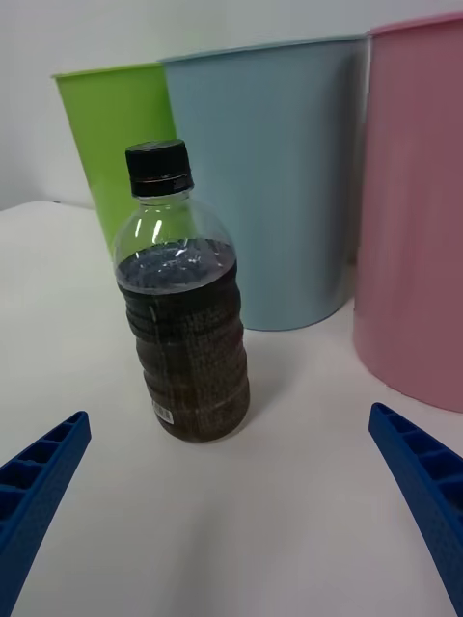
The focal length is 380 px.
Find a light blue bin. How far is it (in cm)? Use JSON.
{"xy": [275, 148], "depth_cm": 26.3}
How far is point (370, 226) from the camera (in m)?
0.248
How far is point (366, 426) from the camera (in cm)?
25.4
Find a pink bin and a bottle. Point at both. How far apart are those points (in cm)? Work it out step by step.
Pink bin: pixel (409, 301), depth ≈ 24.0 cm
Bottle: pixel (177, 277), depth ≈ 18.9 cm
Difference in the image plane ≈ 14.1 cm
Depth difference = 24.0 − 18.9 = 5.1 cm
Total distance = √(difference in the image plane² + depth difference²) = √(14.1² + 5.1²) = 15.0 cm
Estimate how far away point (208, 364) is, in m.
0.218
